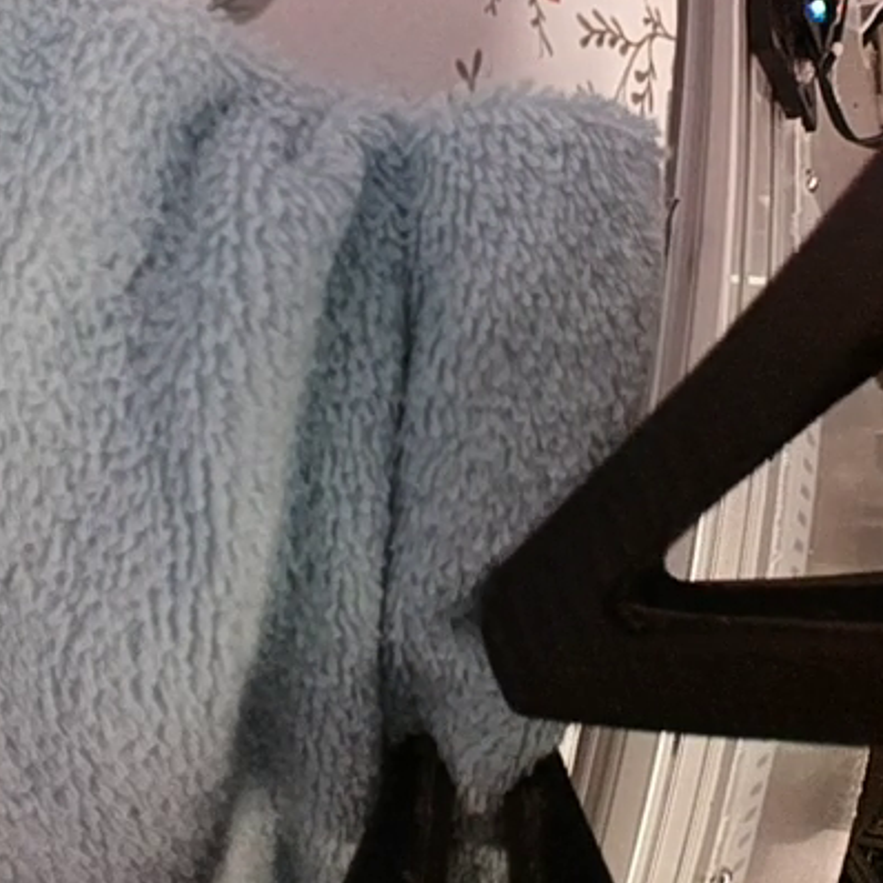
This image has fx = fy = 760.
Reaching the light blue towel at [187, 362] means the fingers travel 3 centimeters left, 6 centimeters up and 0 centimeters back.
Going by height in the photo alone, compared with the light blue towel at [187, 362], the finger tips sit lower.
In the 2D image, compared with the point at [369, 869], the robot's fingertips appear higher.
